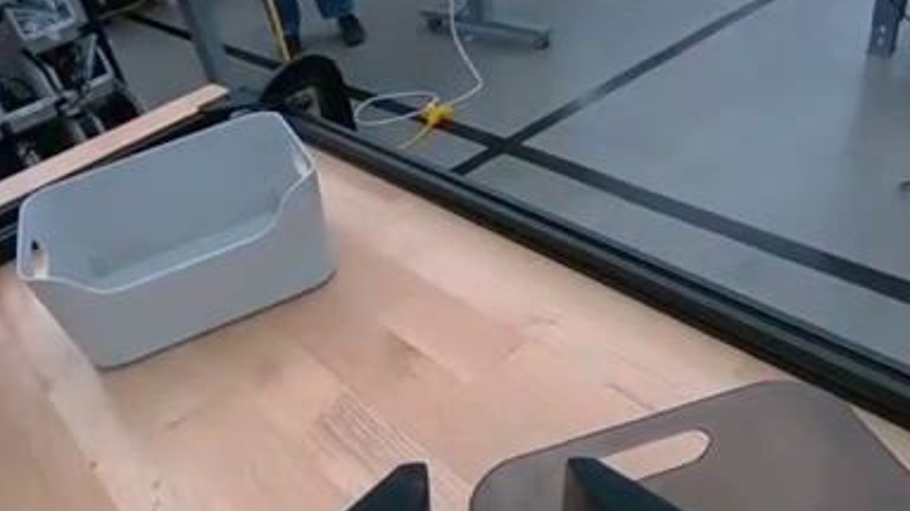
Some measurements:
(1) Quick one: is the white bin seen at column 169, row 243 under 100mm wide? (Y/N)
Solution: N
